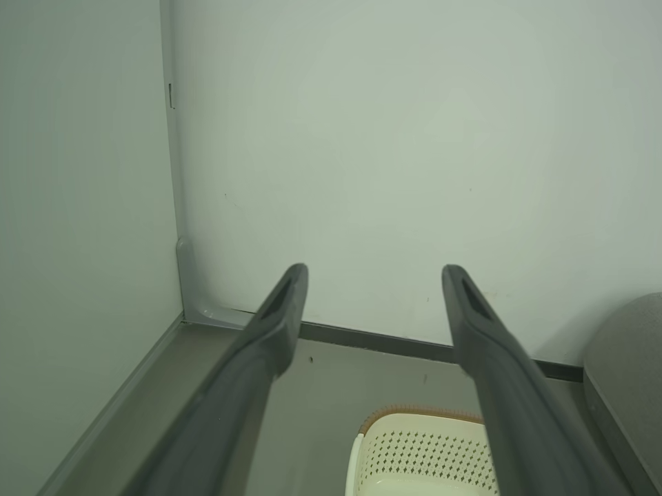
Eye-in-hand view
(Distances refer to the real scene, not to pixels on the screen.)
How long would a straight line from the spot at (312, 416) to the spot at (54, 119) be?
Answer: 23.4 inches.
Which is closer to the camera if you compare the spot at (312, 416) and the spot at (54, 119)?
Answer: The spot at (54, 119).
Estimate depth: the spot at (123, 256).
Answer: 21.6 inches.
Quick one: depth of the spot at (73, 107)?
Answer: 16.4 inches.
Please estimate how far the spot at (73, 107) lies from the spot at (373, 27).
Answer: 16.5 inches.
